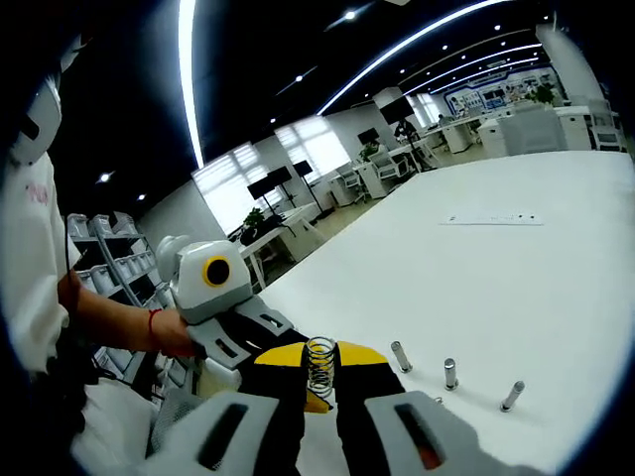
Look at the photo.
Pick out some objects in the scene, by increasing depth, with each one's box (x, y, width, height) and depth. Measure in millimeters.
silver metal pin: [444, 358, 14, 33]; 162 mm
silver metal pin: [391, 341, 22, 32]; 223 mm
white desk: [239, 202, 86, 88]; 2282 mm
black computer monitor: [380, 96, 34, 29]; 2821 mm
gray office chair: [368, 151, 41, 28]; 3425 mm
black computer monitor: [247, 177, 29, 22]; 4203 mm
black computer monitor: [268, 167, 24, 18]; 4386 mm
gray office chair: [336, 164, 33, 39]; 4440 mm
black computer monitor: [294, 161, 19, 16]; 4665 mm
black computer monitor: [358, 128, 21, 17]; 5333 mm

